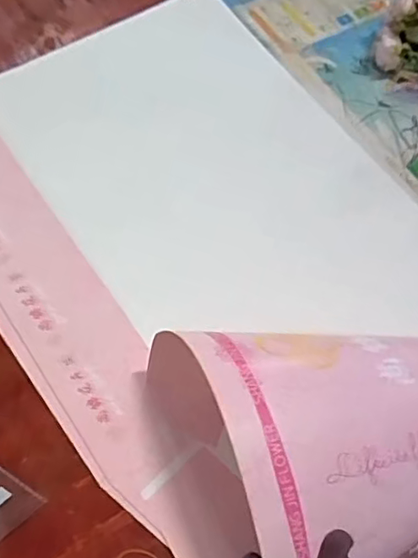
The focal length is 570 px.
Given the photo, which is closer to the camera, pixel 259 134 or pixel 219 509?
pixel 219 509

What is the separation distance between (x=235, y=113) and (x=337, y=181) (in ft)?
0.485

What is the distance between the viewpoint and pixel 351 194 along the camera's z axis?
68.0cm

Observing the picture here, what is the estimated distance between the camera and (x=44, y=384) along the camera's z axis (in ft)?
1.724

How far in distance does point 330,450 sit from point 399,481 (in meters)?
0.061

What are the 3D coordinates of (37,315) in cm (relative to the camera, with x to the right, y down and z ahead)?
(-17.1, 4.0, 56.3)

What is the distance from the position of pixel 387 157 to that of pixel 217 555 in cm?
49.8

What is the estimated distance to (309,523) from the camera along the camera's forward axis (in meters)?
0.377

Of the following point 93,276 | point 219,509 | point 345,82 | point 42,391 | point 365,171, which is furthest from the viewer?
point 345,82

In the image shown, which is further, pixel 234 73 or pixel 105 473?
pixel 234 73

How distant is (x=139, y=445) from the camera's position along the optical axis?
497 millimetres

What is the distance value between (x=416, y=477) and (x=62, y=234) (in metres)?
0.427

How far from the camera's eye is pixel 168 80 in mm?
732

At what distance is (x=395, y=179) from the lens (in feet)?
2.268

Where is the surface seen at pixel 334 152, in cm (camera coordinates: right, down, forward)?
(14.8, -14.1, 70.9)

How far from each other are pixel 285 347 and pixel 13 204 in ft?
1.182

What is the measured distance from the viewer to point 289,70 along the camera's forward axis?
0.781 m

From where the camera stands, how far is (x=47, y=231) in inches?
24.62

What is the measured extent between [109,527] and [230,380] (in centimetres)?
17.8

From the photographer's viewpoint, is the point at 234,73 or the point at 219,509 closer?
the point at 219,509

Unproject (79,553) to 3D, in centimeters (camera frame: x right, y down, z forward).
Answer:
(-10.9, 23.2, 44.4)

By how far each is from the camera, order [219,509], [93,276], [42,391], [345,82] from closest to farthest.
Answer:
[219,509]
[42,391]
[93,276]
[345,82]

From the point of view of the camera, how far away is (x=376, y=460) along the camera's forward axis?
406mm
